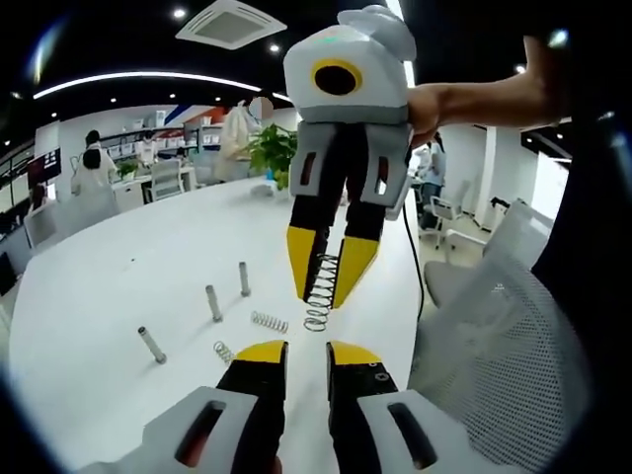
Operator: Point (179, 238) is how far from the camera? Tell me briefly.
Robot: It's 49.7 centimeters away.
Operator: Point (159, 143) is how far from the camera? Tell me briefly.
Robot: It's 366.7 centimeters away.
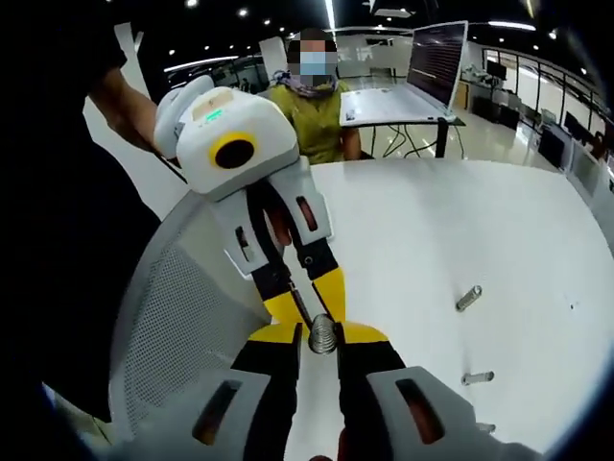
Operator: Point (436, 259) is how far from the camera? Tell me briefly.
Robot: It's 27.9 centimeters away.
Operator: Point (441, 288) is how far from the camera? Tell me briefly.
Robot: It's 24.7 centimeters away.
